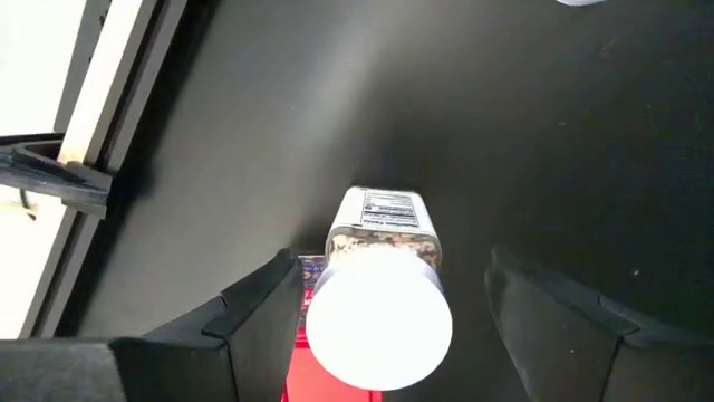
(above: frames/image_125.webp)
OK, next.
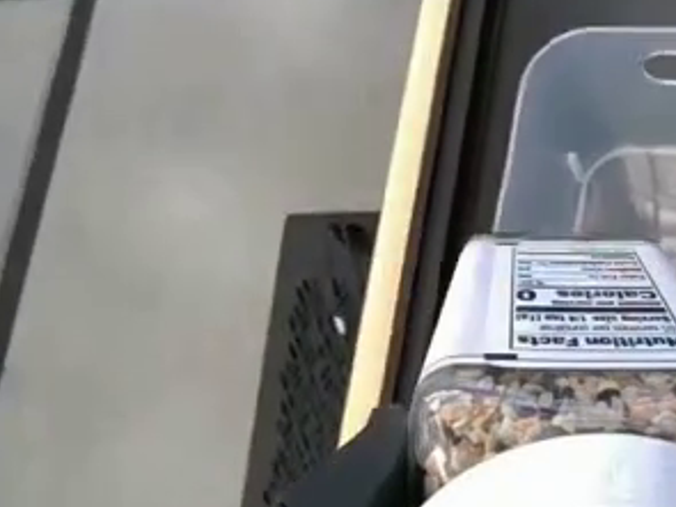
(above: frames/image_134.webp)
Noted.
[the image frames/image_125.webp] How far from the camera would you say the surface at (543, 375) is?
78 mm
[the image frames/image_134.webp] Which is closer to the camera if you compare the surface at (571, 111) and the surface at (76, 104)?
The surface at (571, 111)
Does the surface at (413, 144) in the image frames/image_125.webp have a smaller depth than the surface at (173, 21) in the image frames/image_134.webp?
Yes
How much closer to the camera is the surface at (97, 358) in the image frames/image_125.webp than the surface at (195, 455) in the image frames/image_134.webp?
1268 mm
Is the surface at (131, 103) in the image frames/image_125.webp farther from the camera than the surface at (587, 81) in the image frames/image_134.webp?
No
